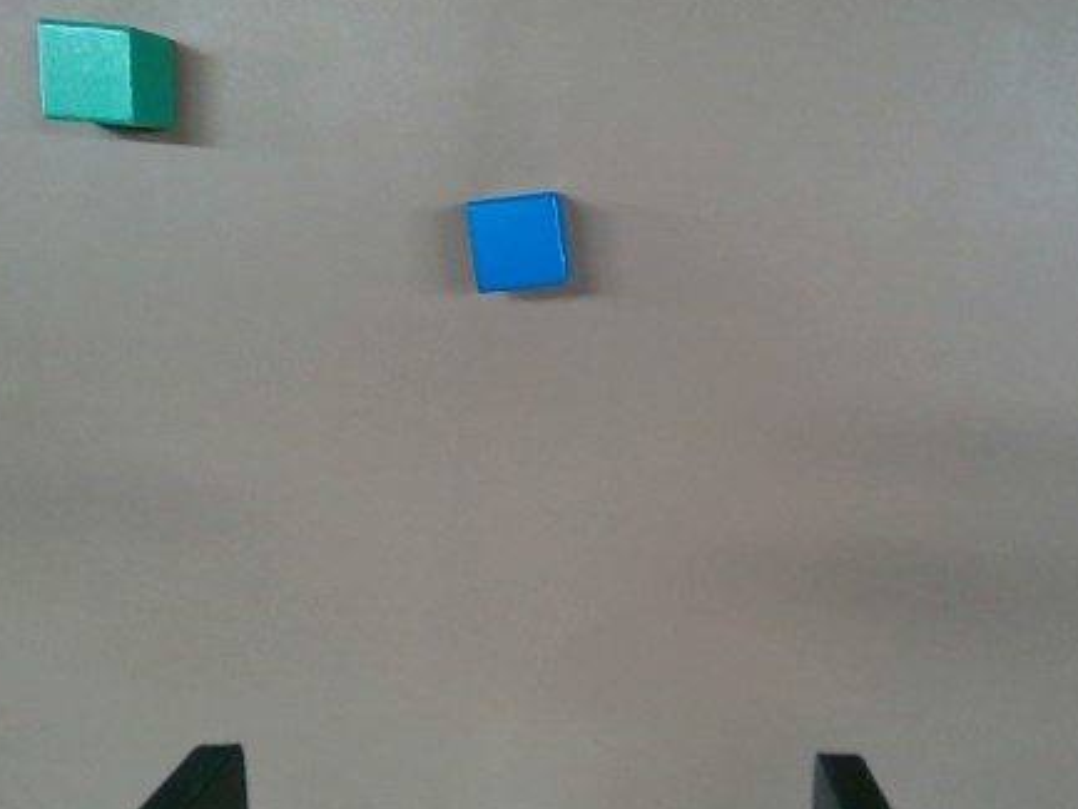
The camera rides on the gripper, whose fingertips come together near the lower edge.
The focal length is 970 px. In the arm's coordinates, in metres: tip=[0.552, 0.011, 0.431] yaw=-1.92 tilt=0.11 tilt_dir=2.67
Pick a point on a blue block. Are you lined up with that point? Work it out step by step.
Blue block: pixel (516, 232)
Spot straight below the gripper: (588, 365)
Offset right in the picture: about -0.037 m
Offset up in the picture: about 0.080 m
Picture right, in the arm's axes = (cos(yaw), sin(yaw)) = (cos(-1.92), sin(-1.92)) = (-0.342, -0.940)
Picture up, in the arm's axes = (-sin(yaw), cos(yaw)) = (0.940, -0.342)
Move = offset right * picture right + offset up * picture up = -0.037 * (-0.342, -0.940) + 0.080 * (0.940, -0.342) = (0.088, 0.007) m
Goal = tip + move = (0.552, 0.011) + (0.088, 0.007) = (0.640, 0.018) m
Distance to move = sqrt(0.088^2 + 0.007^2) = 0.088 m
Lined up (within 0.02 m)? 0.088 >= 0.02, so no
